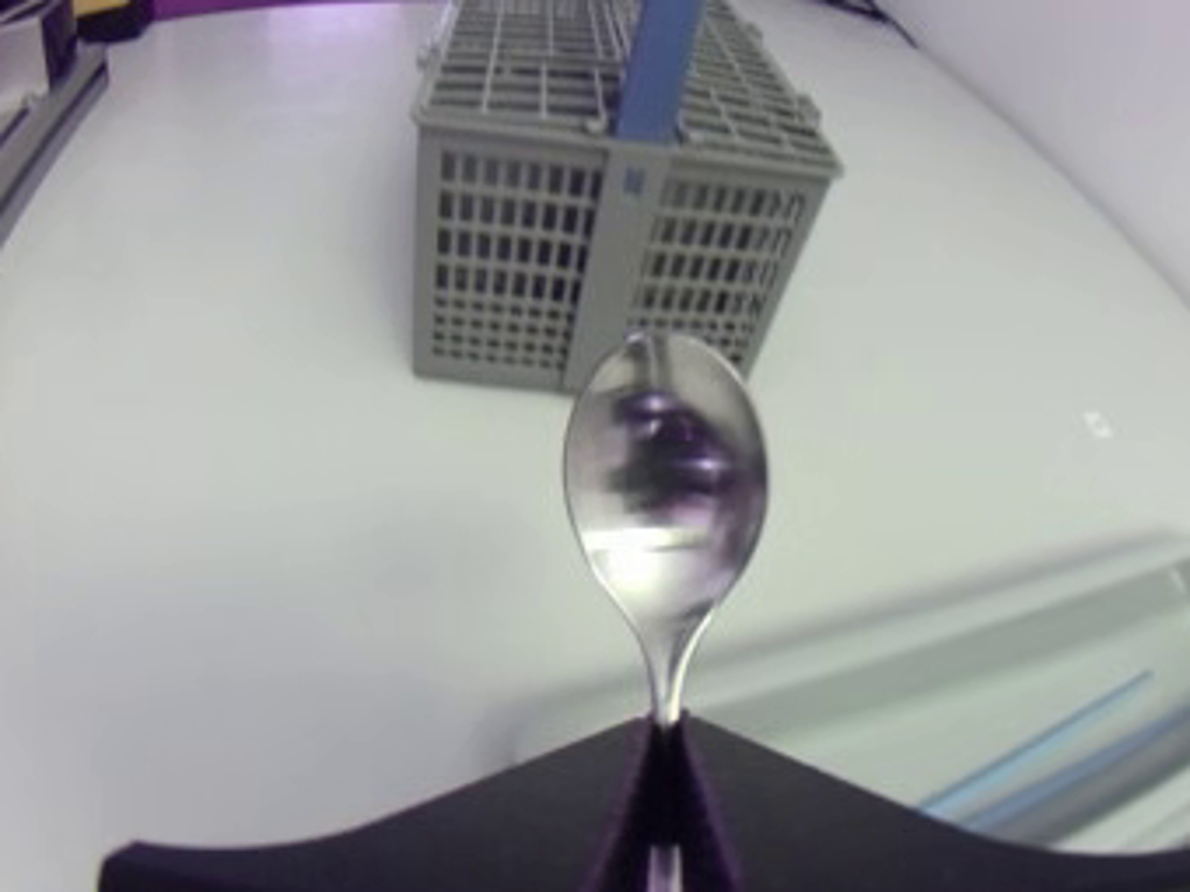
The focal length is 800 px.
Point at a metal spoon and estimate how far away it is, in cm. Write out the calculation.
Position in the image: (642, 477)
Edges: (575, 529), (761, 529)
Size in the image = 761 - 575 = 186 px
Real size ≈ 2.6 cm
Depth = focal length · real size / size in the image = 800 · 2.6 / 186 = 11.2 cm
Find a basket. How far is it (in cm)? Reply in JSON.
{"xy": [603, 236], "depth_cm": 24.7}
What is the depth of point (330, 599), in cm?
24.5
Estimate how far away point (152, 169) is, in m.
0.368
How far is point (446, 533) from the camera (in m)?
0.271
